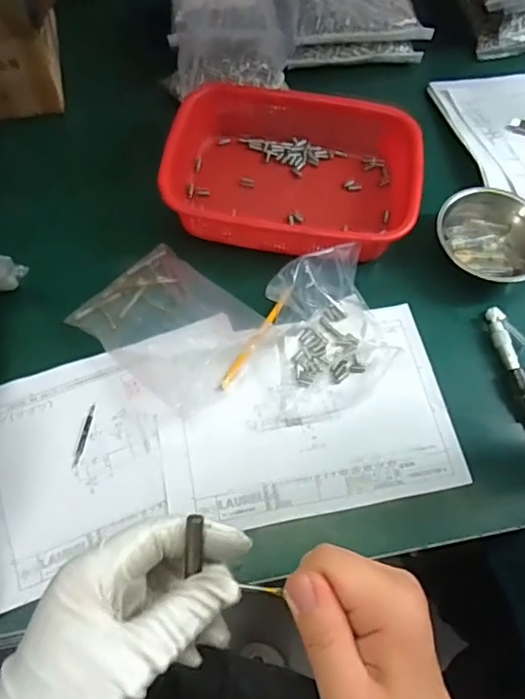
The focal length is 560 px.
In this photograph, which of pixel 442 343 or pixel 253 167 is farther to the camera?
pixel 253 167

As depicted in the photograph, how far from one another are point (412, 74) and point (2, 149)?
572 mm

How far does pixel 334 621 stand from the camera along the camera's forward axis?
233 mm

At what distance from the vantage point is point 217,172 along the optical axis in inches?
27.36

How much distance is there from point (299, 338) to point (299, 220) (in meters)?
0.157

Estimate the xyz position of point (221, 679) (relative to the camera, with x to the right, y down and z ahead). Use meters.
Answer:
(-0.029, 0.232, 0.394)

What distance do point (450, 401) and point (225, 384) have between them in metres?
0.242

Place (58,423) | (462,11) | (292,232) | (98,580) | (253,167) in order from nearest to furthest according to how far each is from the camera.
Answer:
(98,580) → (58,423) → (292,232) → (253,167) → (462,11)

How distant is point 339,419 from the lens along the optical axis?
0.574 m

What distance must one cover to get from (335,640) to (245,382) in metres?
0.365

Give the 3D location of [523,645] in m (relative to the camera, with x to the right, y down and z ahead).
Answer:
(0.264, 0.301, 0.569)

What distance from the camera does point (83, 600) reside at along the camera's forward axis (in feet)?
0.760

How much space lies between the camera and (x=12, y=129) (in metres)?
0.760

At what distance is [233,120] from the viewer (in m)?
0.708

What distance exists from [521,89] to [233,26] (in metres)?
0.391

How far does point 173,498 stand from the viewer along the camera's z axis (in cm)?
53.3

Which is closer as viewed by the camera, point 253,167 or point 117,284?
point 117,284

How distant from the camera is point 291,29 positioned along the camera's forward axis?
0.735 metres

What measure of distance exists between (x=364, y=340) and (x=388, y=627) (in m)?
0.399

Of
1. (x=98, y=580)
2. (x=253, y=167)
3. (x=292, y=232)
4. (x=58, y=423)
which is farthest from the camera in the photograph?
(x=253, y=167)

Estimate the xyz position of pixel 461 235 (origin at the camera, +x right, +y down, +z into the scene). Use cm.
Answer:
(23.0, -13.2, 65.0)

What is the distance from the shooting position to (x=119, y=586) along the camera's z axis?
240mm

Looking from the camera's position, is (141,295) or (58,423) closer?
(58,423)
